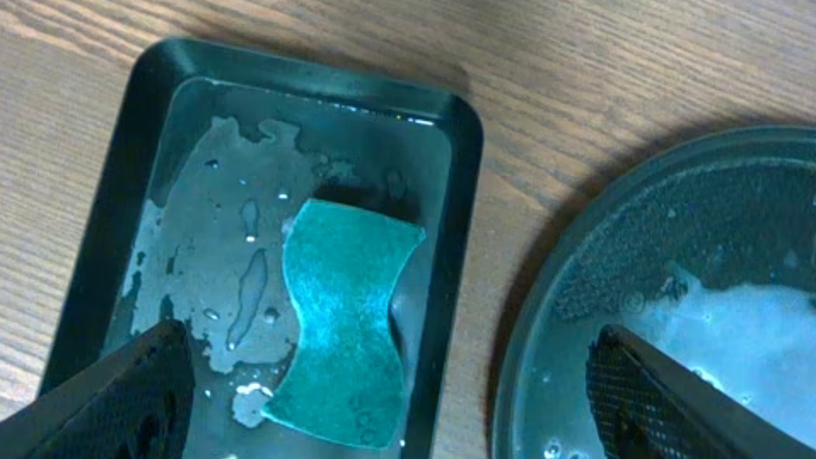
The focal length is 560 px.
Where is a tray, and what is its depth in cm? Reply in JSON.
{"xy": [256, 132], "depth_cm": 32.3}
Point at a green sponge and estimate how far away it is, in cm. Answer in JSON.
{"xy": [337, 401], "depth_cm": 27.2}
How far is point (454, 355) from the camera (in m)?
0.308
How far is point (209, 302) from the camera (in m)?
0.303
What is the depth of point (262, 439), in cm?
29.1
